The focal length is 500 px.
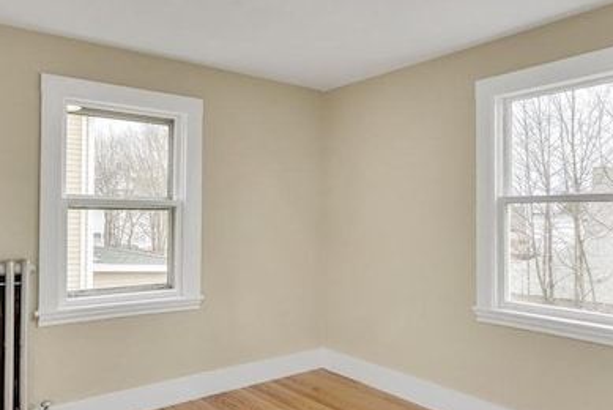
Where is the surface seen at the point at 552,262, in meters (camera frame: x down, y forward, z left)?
(0.34, 2.90, -1.45)

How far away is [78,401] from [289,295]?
5.78 feet

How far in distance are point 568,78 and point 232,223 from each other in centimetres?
248

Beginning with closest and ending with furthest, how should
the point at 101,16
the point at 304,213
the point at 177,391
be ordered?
the point at 101,16
the point at 177,391
the point at 304,213

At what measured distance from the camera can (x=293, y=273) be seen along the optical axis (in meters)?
4.27

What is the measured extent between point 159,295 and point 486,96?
8.53ft

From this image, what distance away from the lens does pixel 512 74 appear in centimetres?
303

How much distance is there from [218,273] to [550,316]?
7.60 ft

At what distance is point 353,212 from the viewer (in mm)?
4166

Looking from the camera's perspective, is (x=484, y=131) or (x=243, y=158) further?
(x=243, y=158)

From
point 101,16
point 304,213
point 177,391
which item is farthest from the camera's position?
point 304,213

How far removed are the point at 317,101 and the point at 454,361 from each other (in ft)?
8.09

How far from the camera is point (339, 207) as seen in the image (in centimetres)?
431

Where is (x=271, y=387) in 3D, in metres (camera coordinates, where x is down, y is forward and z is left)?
(1.44, 3.88, 0.27)

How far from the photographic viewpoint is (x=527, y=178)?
303 cm

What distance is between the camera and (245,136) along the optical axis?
157 inches

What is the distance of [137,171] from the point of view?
354 cm

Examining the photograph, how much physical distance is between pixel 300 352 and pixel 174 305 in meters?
1.27

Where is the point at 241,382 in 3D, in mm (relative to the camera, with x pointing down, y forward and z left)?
(1396, 3871, 505)

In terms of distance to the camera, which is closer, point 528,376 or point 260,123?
point 528,376

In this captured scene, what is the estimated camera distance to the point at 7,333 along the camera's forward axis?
9.09 feet

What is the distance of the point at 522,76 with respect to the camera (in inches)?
117

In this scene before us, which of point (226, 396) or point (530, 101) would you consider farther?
point (226, 396)
